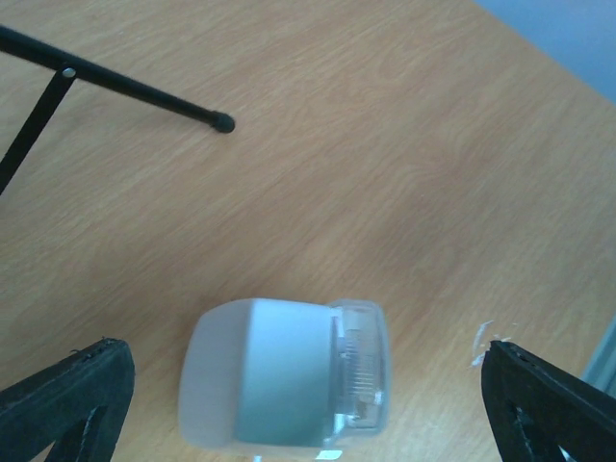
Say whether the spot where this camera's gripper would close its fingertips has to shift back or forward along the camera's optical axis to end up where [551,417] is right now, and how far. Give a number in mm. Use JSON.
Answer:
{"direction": "back", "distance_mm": 27}

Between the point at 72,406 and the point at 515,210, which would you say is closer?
the point at 72,406

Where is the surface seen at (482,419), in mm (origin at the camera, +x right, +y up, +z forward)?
(140, -151, 294)

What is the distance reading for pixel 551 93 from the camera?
1.495ft

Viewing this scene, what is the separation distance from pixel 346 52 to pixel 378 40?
0.161 feet

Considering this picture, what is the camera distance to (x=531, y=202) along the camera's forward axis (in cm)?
38.5

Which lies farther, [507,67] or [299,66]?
[507,67]

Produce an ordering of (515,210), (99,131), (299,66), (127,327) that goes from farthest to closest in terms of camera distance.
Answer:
(299,66)
(515,210)
(99,131)
(127,327)

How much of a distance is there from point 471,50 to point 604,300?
0.320 m

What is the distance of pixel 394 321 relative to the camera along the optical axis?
315mm

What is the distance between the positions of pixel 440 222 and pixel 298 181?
0.461 feet

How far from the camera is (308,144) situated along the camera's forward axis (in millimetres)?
372

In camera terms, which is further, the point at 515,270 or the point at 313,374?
the point at 515,270

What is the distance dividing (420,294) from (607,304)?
0.187m

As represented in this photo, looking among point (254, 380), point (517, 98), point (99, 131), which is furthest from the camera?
point (517, 98)

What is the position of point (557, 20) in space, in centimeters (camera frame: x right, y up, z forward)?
(32.8, 26.9, 48.4)

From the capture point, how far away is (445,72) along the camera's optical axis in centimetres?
44.2

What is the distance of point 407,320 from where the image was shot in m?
0.317

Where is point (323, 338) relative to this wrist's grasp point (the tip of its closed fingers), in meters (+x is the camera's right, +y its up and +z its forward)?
(0.005, 0.003, 0.011)

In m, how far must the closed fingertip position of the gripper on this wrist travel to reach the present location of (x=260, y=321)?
0.019

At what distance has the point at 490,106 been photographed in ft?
1.414

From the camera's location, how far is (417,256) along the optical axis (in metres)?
0.342

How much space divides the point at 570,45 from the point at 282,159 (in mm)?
428

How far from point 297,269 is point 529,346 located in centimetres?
21.2

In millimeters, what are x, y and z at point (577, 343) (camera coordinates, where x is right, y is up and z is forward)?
(243, -102, 332)

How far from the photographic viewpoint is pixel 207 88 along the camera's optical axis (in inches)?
15.00

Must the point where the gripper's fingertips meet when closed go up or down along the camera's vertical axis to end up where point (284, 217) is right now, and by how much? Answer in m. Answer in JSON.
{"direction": "up", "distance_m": 0.044}
